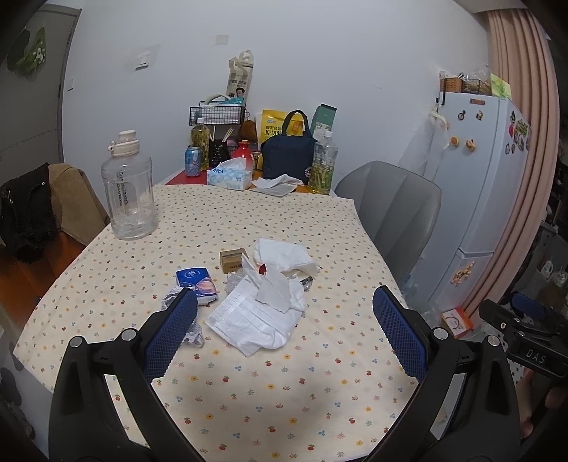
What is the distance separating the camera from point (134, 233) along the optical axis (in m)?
0.40

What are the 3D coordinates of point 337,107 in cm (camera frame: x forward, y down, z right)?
(102.5, -64.5, 28.5)

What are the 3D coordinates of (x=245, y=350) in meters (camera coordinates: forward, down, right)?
(0.233, 0.150, -0.047)

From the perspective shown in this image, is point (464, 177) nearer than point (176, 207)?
No

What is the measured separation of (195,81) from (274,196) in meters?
0.83

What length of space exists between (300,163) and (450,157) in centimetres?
91.1

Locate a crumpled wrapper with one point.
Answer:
[168, 297]

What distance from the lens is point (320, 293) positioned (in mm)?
354

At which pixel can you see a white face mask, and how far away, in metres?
(254,325), 0.244 metres

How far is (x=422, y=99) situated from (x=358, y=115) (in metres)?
0.48

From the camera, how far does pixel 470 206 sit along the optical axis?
824 mm

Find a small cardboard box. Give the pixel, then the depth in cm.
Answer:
(233,259), 36.2 cm

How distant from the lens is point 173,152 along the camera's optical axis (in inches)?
42.39

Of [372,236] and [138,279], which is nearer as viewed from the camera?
[138,279]

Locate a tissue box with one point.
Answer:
(229,174)

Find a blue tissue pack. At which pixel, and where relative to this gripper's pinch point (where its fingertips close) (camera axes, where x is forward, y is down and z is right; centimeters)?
[197, 284], offset (17.2, 5.1, -13.0)

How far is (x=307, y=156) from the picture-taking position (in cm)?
80.3

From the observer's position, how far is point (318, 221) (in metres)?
0.59

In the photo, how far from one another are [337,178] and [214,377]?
117.7cm

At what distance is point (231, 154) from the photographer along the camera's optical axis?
998mm

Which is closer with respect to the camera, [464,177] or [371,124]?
[464,177]

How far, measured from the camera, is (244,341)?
23.1cm

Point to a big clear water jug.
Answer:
[130, 192]
